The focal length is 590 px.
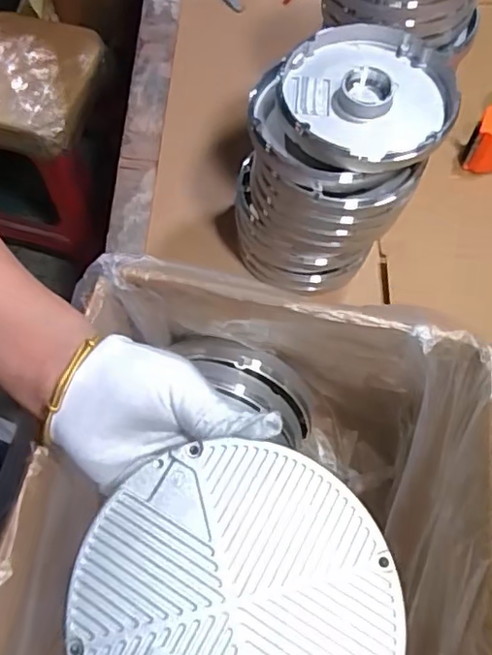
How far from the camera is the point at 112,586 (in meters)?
0.258

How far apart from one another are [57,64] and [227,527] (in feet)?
3.206

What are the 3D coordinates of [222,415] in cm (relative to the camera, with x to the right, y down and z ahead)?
(-1.2, 4.2, 28.9)

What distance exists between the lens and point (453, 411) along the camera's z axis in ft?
1.270

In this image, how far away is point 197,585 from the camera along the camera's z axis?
0.845 ft

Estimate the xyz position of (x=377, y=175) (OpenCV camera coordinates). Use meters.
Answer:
(0.098, -0.115, 0.445)

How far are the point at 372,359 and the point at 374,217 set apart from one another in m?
0.125

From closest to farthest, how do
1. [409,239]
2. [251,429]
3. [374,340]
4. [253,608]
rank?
[253,608], [251,429], [374,340], [409,239]

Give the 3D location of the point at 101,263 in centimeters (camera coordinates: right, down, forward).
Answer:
(-9.7, -4.4, 38.5)

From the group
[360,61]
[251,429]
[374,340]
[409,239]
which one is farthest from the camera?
[409,239]

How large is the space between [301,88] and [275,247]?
141 millimetres

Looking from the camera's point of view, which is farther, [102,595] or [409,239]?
[409,239]

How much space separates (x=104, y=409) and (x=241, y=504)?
83mm

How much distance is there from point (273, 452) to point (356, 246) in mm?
283

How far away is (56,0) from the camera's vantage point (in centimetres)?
130.3

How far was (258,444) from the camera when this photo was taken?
28.0 cm

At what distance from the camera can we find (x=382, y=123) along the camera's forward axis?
448 mm

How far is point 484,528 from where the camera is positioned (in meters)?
0.342

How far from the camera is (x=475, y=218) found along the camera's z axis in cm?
63.1

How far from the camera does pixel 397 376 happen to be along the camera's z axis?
0.441 meters

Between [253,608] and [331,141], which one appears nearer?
[253,608]

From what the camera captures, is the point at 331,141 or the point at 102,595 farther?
the point at 331,141

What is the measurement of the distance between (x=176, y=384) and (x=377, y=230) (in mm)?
271
